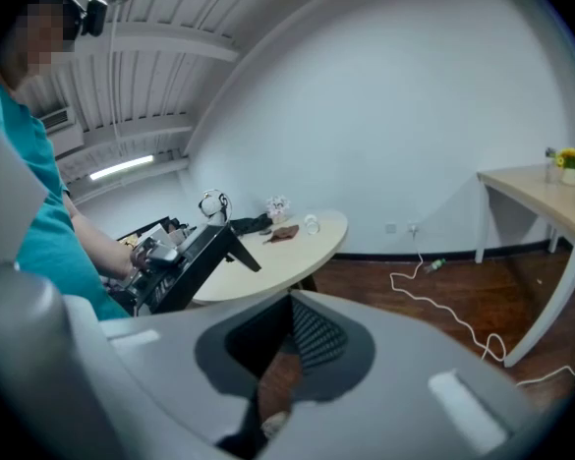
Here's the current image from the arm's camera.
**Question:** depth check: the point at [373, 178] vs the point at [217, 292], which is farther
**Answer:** The point at [373, 178] sits farther back.

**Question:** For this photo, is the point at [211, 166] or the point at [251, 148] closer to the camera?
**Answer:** The point at [251, 148] is closer to the camera.

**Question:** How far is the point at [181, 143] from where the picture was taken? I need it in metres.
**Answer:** 2.93 meters or so.

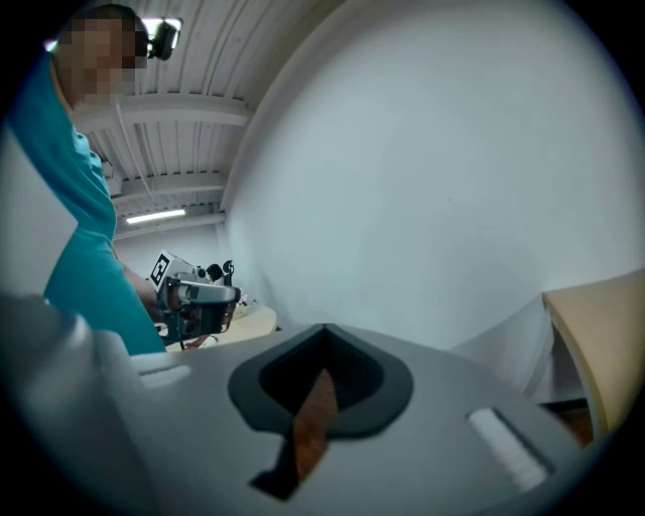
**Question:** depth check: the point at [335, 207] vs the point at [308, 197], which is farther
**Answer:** The point at [308, 197] sits farther back.

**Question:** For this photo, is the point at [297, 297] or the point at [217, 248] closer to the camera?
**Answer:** The point at [297, 297] is closer to the camera.

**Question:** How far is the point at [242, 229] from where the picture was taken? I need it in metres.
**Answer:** 2.31 meters or so.

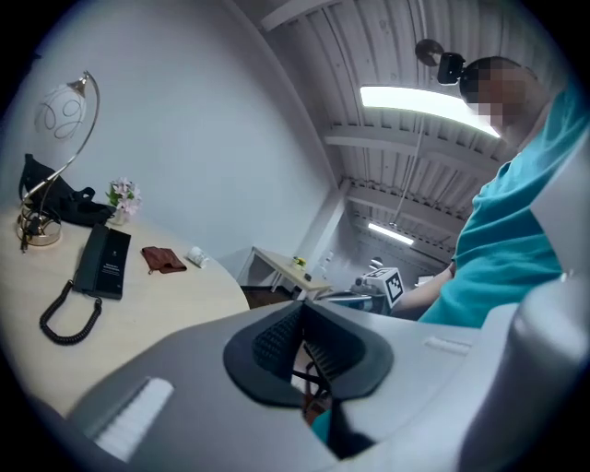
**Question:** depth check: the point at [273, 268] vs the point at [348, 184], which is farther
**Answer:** The point at [348, 184] sits farther back.

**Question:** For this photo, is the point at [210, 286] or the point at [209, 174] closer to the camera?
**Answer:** The point at [210, 286] is closer to the camera.

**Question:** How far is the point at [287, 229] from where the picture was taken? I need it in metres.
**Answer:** 2.32 meters or so.

